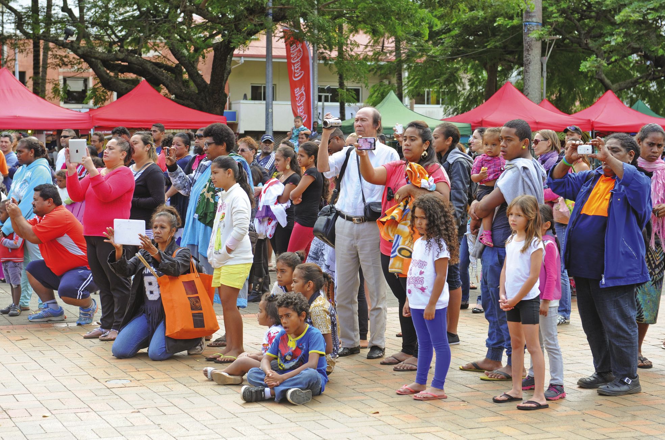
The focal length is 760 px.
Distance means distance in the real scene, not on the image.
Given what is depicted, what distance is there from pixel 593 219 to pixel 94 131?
465 inches

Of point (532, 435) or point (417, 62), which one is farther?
point (417, 62)

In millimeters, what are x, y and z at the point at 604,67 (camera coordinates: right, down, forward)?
(9244, -5178, 25641)

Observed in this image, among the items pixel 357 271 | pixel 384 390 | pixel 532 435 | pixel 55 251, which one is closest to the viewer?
pixel 532 435

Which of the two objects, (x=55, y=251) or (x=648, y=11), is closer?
(x=55, y=251)

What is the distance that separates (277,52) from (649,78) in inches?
830

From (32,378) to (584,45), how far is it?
24202 millimetres

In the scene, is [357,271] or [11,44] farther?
[11,44]

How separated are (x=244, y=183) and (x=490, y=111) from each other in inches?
525

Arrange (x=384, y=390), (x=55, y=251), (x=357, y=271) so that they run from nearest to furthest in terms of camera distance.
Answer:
(x=384, y=390), (x=357, y=271), (x=55, y=251)

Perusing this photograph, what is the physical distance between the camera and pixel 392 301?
9797mm

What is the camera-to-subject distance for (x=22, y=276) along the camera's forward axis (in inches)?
341

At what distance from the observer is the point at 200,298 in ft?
21.9

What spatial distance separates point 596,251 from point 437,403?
5.27ft

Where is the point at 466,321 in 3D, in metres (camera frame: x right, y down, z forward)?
(1.49, 1.12, 8.38)

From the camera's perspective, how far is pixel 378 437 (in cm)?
456

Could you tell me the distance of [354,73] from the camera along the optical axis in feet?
71.9

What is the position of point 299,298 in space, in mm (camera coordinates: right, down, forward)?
(-241, 568, 5441)

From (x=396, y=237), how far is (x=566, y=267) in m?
1.30

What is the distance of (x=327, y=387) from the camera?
5.72 meters

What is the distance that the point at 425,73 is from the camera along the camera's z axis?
30.2m

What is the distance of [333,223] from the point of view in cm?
666

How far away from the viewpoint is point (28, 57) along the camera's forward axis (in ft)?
135
